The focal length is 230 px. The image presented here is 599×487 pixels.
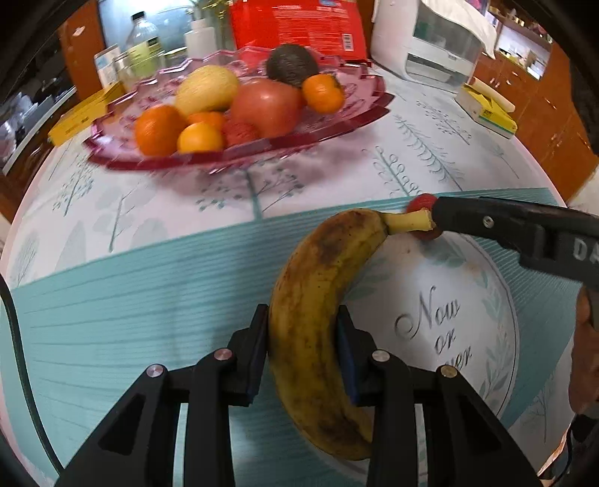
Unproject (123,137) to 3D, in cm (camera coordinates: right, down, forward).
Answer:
(-15.9, -10.6, 14.4)

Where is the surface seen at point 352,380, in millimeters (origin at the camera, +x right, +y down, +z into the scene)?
(19, 45, 72)

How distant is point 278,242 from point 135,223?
0.398 feet

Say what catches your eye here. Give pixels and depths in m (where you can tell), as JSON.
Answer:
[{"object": "spotted yellow banana", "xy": [318, 311], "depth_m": 0.099}, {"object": "pink glass fruit tray", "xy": [337, 124]}, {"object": "yellow box", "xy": [82, 116]}]

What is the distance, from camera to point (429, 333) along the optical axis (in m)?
0.13

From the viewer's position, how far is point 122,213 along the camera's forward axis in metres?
0.16

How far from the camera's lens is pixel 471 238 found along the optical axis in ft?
0.54

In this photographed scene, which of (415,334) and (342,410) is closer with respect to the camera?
(342,410)

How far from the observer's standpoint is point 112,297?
12.4 cm

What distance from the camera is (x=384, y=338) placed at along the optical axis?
12.5 centimetres

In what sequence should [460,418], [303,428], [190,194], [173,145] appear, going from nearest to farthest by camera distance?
[460,418] < [303,428] < [173,145] < [190,194]

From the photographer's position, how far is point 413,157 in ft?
0.69

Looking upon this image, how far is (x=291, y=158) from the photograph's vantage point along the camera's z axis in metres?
0.19

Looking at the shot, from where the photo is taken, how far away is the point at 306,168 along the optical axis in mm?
187

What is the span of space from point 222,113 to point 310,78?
0.291 ft

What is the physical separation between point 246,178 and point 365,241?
114 mm

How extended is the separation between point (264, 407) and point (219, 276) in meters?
0.08
